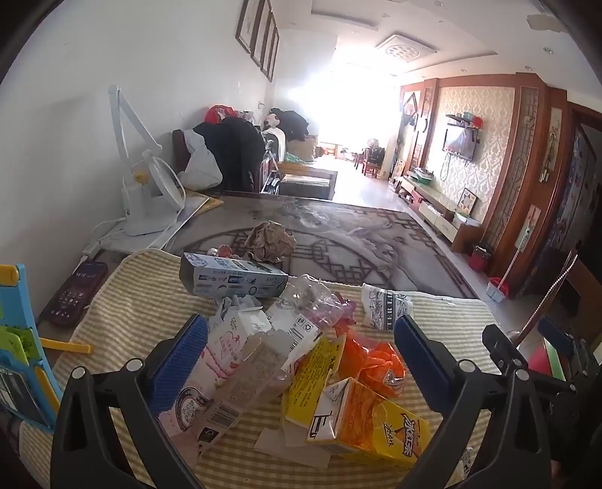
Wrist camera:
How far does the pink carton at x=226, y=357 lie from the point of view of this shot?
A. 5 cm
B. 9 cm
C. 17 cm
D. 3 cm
C
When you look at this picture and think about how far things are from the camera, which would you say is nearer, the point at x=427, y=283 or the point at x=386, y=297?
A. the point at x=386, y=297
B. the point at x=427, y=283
A
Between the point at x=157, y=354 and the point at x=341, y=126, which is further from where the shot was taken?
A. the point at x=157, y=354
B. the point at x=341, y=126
B
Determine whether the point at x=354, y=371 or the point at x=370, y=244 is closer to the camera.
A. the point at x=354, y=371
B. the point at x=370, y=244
A
